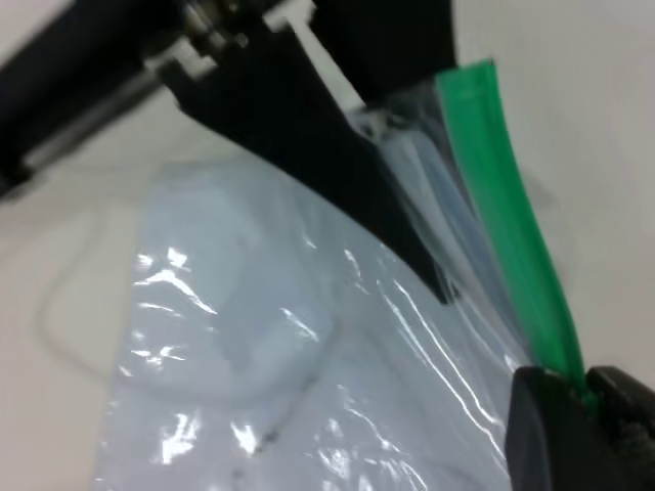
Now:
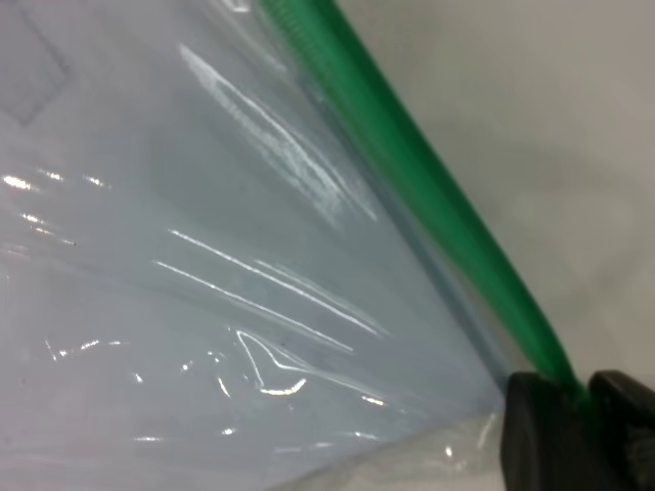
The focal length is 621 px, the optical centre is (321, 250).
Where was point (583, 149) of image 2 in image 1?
out of view
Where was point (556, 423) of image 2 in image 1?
on the gripper
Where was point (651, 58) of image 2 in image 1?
out of view
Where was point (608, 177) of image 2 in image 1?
out of view
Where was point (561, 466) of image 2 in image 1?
on the gripper
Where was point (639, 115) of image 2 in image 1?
out of view
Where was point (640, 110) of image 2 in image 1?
out of view
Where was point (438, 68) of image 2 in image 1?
out of view
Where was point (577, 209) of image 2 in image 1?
out of view
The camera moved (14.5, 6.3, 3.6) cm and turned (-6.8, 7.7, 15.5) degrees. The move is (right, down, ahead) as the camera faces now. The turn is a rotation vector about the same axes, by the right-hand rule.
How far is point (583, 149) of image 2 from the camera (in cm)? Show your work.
Match in image 1: out of view, so can't triangulate
Depth: about 16.5 cm
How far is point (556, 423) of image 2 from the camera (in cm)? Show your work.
Match in image 1: it moves with the camera, so can't triangulate
Depth: about 10.3 cm
